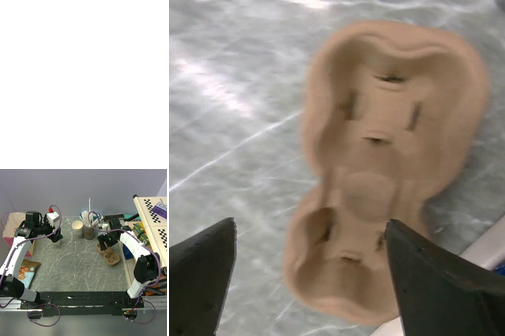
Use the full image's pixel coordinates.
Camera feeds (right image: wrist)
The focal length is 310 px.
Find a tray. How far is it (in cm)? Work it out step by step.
Location: (379, 157)
Edges: (318, 310), (419, 27)
Span in the image = sqrt((419 - 318)^2 + (310 - 27)^2) = 300 px
True span ≈ 21.0 cm
Distance from the camera = focal length * true span / span in the image = 310 * 21.0 / 300 = 21.7 cm
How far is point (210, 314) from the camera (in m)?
0.114
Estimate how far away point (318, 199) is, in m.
0.216
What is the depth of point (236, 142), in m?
0.277
